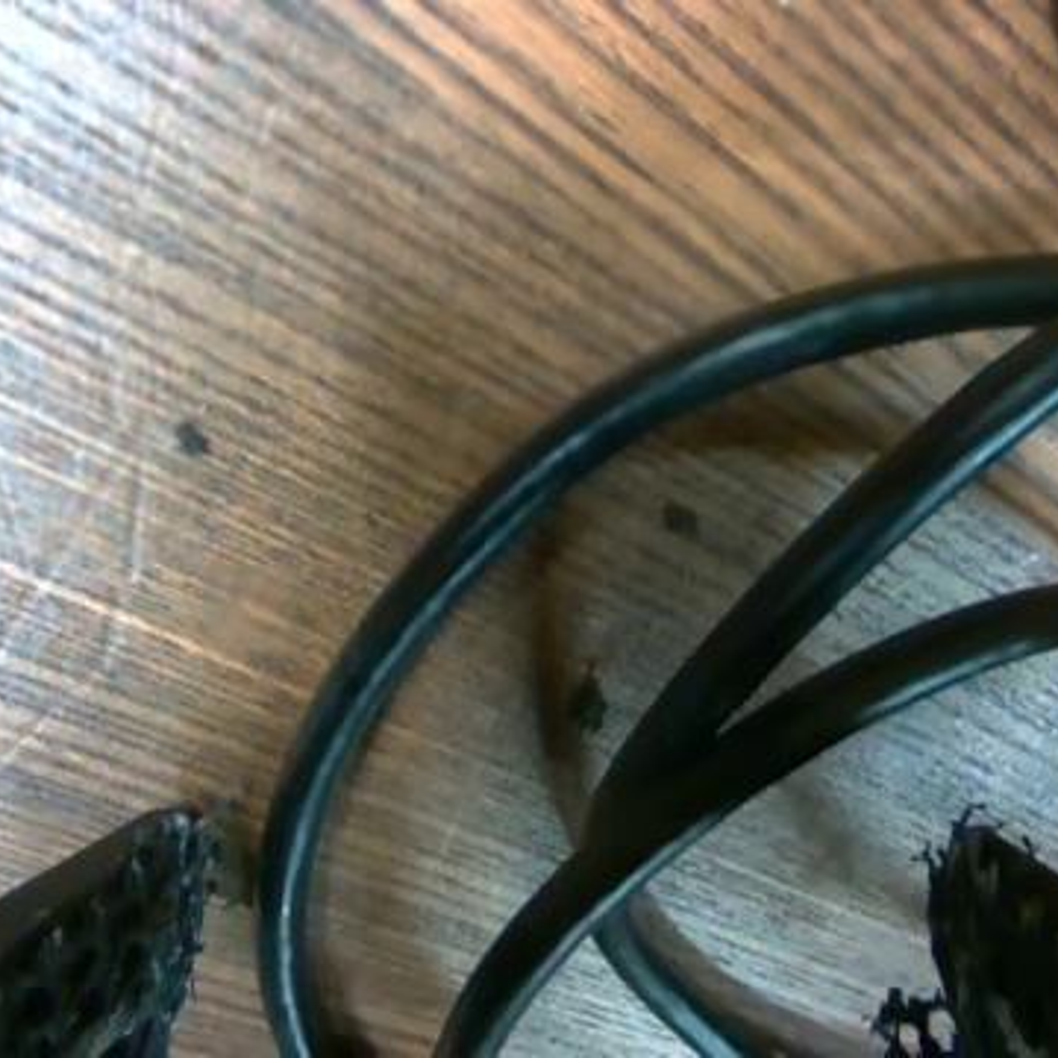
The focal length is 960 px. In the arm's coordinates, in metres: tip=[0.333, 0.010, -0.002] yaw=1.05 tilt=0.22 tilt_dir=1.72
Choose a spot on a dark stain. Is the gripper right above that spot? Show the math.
Dark stain: at (198, 445)
Going straight down, the gripper lands at: (571, 868)
Error right in the image ≈ -0.033 m
Error up in the image ≈ 0.042 m
Image right, in the arm's axes = (cos(yaw), sin(yaw)) = (cos(1.05), sin(1.05)) = (0.498, 0.867)
Image up, in the arm's axes = (-sin(yaw), cos(yaw)) = (-0.867, 0.498)
Move = error right × image right + error up × image up = -0.033 × (0.498, 0.867) + 0.042 × (-0.867, 0.498) = (-0.053, -0.008) m
Target = tip + move = (0.333, 0.010) + (-0.053, -0.008) = (0.280, 0.002) m
Length of the move = √((-0.053)² + (-0.008)²) = 0.054 m
Lined up (within 0.02 m)? 0.054 ≥ 0.02, so no
